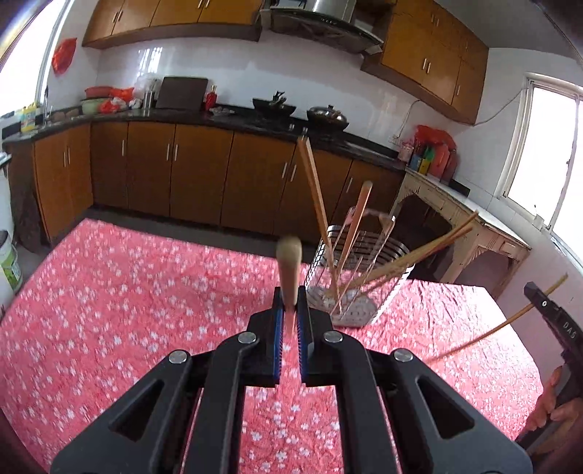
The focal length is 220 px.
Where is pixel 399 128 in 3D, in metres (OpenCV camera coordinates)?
(1.006, -1.009, 1.738)

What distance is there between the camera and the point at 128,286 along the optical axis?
272 mm

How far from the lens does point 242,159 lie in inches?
50.55

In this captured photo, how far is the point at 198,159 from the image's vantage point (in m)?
1.248

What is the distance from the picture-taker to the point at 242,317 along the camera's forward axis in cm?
30.1

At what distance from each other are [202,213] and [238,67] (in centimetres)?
122.1

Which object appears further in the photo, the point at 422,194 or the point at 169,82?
the point at 169,82

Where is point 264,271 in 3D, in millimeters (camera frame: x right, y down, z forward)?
(-47, 61, 396)

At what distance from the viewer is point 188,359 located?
6.4cm

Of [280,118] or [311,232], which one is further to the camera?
[311,232]

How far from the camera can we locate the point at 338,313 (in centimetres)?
34.1

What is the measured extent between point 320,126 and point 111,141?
1488mm

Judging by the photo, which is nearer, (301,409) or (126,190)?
(301,409)

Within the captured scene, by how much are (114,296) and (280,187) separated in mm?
1242

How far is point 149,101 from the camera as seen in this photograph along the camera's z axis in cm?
134.9

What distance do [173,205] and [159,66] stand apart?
4.272 ft

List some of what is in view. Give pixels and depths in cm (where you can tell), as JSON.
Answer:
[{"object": "wooden chopstick", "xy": [290, 259]}, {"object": "red floral tablecloth", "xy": [128, 292], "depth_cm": 26.4}, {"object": "metal utensil holder", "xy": [359, 272]}]

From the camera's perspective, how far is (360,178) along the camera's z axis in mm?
1408
